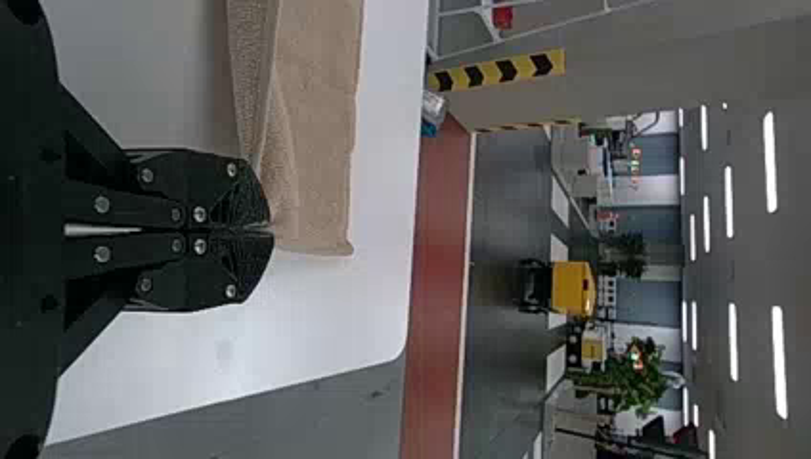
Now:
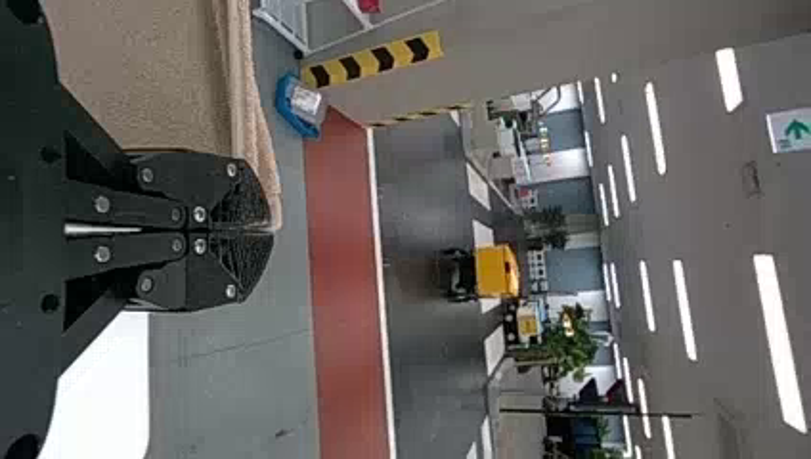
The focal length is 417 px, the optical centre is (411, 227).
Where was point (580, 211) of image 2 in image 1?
[663, 241]
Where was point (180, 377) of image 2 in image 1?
hidden
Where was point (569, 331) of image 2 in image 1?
[636, 364]
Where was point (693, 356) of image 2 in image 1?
[782, 412]
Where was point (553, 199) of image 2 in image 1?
[634, 225]
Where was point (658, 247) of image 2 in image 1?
[754, 291]
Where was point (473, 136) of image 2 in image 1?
[562, 151]
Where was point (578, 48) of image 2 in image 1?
[704, 76]
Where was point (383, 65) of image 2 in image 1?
[505, 77]
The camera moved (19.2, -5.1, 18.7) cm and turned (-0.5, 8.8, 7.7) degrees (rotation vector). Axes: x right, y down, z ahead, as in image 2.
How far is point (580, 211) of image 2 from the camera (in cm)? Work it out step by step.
Match in image 1: (663, 241)
Lens distortion: small
With the camera's turn undone = (663, 241) rotated by (0.5, -8.8, -7.7) degrees = (582, 209)
Shift in x = 582 − 580 = 2 px, too small to triangulate
Estimated depth ≈ 1362.1 cm
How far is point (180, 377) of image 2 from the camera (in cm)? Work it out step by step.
Match in image 1: hidden, so can't triangulate
Estimated depth ≈ 135.8 cm
